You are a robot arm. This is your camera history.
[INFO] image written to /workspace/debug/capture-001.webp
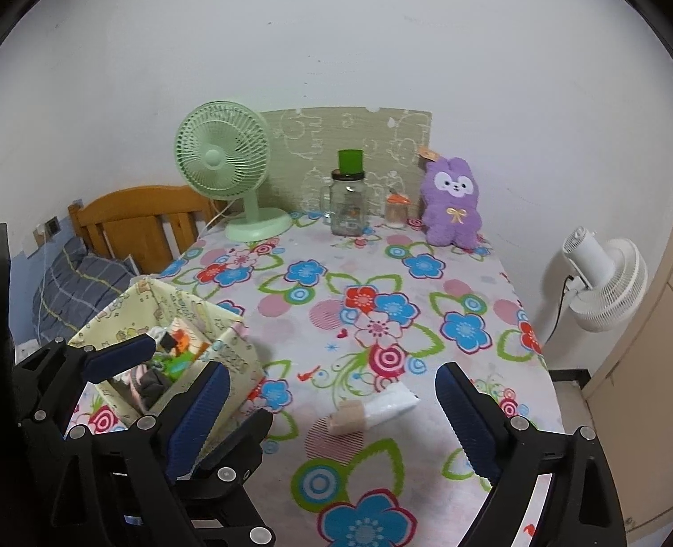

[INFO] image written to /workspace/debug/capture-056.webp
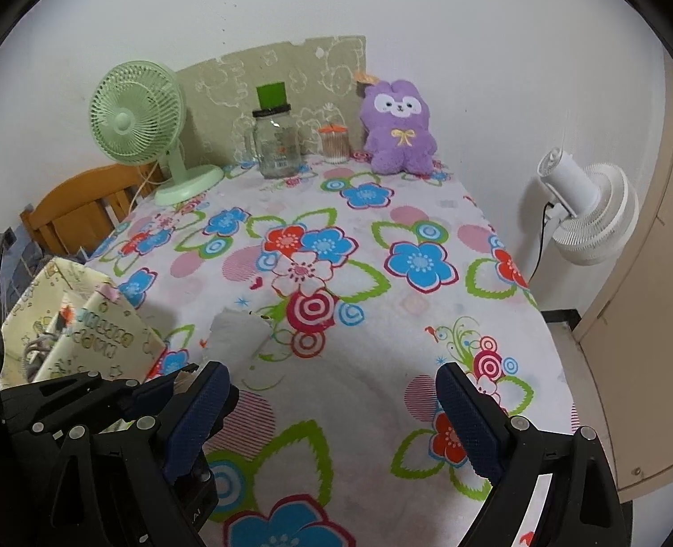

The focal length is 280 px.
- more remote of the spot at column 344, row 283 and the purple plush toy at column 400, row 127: The purple plush toy at column 400, row 127.
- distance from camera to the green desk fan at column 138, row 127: 13.3 inches.
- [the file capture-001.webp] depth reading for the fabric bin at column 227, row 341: 9.3 inches.
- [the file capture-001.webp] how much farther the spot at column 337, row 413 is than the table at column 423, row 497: 2.7 inches.
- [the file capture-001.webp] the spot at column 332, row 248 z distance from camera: 22.5 inches.
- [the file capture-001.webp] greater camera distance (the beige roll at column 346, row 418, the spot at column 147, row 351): The beige roll at column 346, row 418.
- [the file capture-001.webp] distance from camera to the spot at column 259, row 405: 10.8 inches.
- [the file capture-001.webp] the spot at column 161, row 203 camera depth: 30.1 inches.
